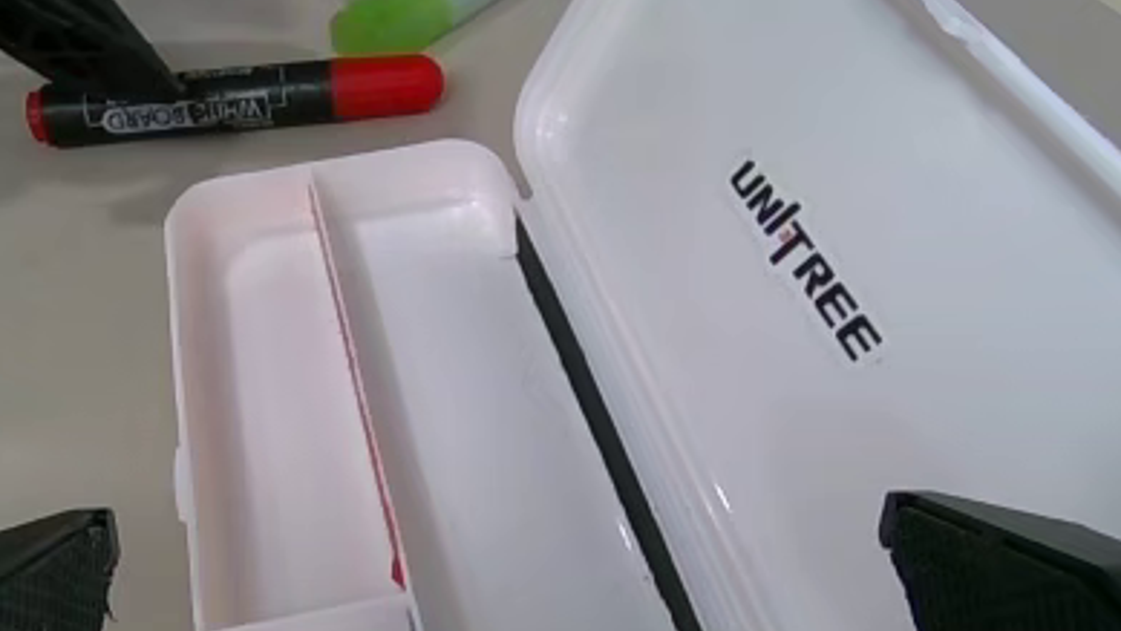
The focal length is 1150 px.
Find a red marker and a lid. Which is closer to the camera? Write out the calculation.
Red marker: at (329, 90), depth ≈ 32.9 cm
Lid: at (854, 266), depth ≈ 18.6 cm
Compare the depths: 18.6 < 32.9
Answer: lid
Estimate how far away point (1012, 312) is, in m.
0.159
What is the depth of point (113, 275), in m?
0.297
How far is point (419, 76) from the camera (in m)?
0.331
